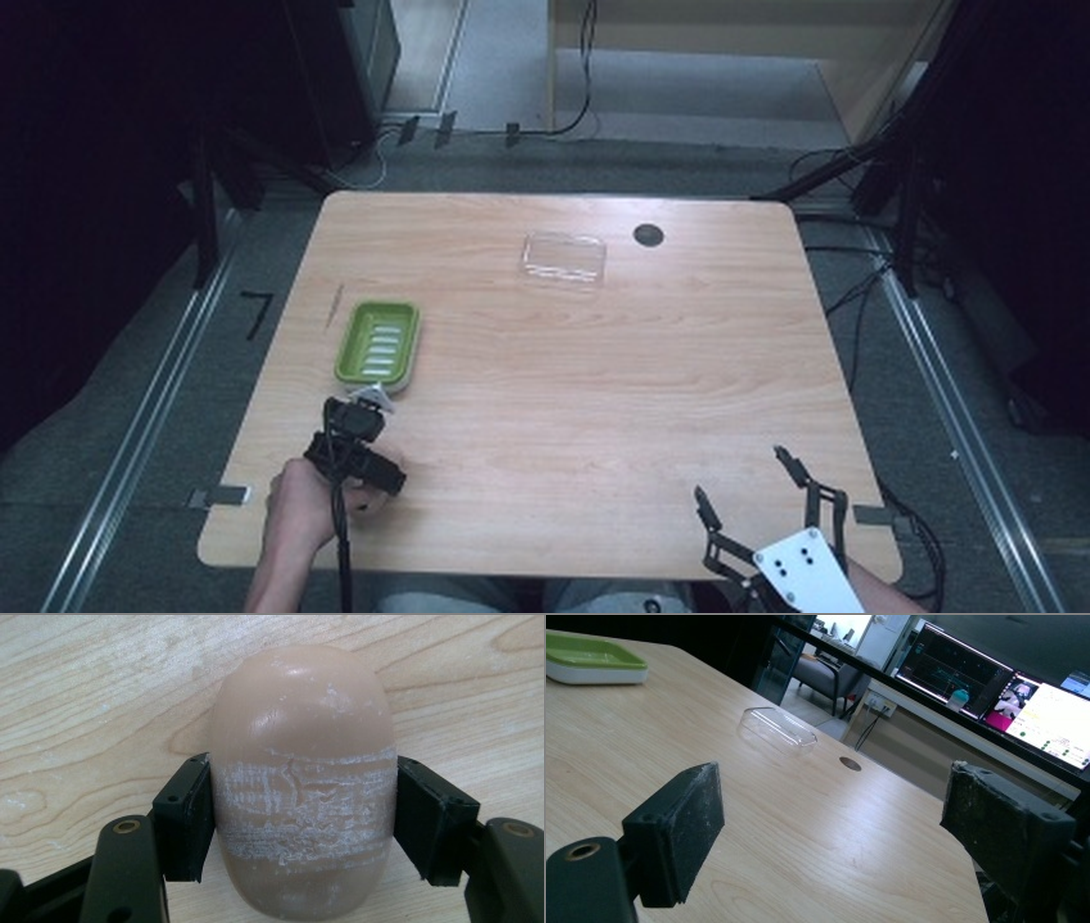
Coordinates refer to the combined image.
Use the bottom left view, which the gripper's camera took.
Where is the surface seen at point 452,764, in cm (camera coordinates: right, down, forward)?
(6.6, -0.2, 10.2)

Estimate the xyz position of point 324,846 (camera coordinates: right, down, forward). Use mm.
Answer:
(14, 20, 72)

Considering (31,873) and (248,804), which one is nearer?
(248,804)

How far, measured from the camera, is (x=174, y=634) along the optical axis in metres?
0.093

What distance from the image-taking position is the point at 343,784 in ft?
0.228

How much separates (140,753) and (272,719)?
60mm

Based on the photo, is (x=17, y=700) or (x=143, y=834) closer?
(x=143, y=834)

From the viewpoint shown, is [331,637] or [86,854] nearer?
[331,637]

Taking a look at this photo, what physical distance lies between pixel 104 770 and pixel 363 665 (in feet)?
0.319

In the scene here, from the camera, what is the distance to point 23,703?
99mm

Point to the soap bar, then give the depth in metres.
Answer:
[302, 782], 0.068 metres

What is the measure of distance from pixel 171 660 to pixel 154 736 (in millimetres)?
27

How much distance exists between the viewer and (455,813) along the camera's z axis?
0.064 m

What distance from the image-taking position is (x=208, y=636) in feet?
0.304

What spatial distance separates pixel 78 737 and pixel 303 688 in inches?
3.39

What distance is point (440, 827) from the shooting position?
0.066m

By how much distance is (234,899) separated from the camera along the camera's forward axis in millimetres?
117

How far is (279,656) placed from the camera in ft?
0.235
